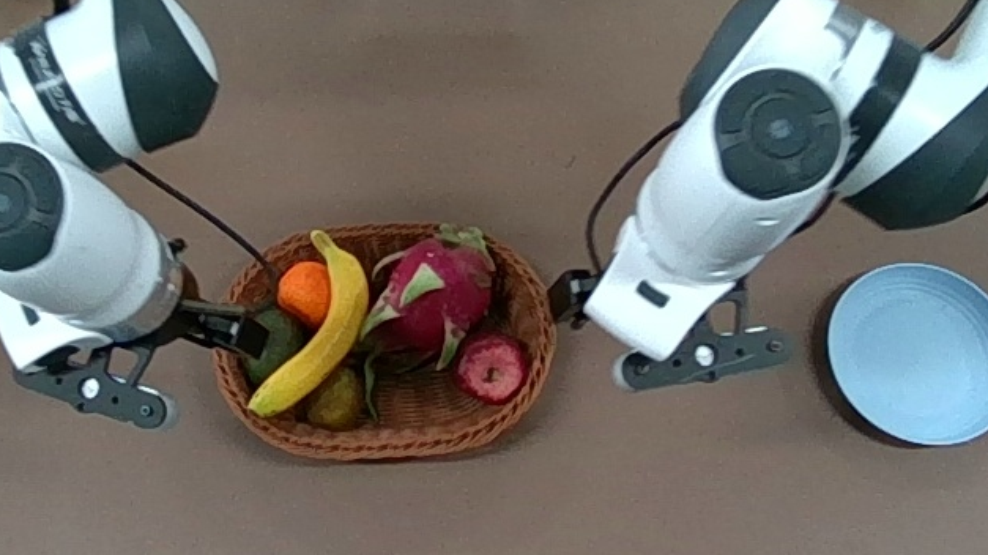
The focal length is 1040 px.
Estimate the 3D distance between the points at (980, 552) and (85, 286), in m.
0.90
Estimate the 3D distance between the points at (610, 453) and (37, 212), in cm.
68.0
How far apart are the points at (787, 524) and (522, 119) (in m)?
0.53
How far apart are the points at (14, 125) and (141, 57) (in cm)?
8.1
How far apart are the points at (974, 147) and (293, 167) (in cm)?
78.5
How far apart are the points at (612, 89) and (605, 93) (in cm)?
0.9
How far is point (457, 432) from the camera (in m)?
1.03
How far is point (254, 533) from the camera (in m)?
1.06
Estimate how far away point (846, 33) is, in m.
0.58
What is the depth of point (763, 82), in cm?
53.7
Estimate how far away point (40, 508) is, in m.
1.06
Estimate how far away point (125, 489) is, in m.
1.07
